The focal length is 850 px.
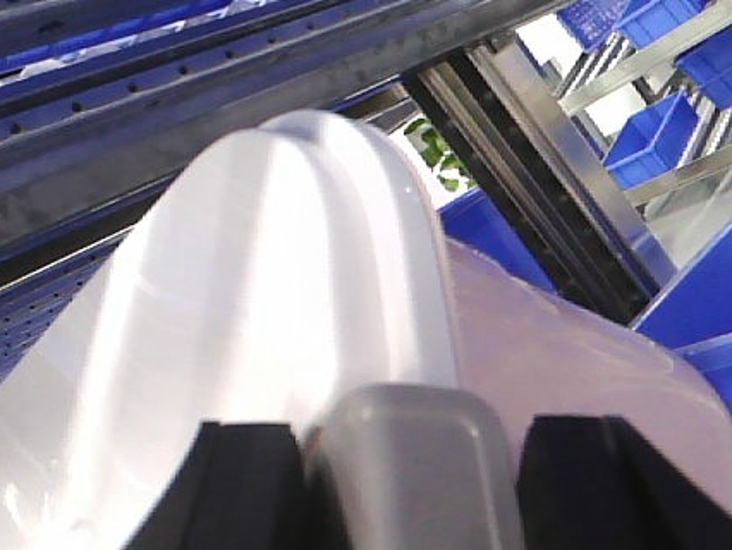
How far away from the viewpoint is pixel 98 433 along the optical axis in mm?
151

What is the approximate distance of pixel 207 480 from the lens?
97mm

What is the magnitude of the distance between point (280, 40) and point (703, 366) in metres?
0.385

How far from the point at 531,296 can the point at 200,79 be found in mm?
453

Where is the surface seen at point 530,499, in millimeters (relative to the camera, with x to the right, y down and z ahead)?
(19, 26, 98)

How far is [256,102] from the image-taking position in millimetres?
637

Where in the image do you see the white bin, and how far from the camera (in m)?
(284, 260), 0.139 m

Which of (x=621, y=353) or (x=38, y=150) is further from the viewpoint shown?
(x=38, y=150)

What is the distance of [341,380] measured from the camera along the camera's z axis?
0.366 ft

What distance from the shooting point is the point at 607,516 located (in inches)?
3.57

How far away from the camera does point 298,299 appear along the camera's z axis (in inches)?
5.24

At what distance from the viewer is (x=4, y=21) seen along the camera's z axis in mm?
370

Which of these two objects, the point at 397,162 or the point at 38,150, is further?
the point at 38,150

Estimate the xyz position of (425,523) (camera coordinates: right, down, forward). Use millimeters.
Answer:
(7, 27, 95)

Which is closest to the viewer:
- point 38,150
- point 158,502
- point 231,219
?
point 158,502

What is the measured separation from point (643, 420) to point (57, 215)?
0.461 meters

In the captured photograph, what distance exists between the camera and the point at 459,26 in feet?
2.722

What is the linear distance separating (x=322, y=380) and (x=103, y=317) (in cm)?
6.9
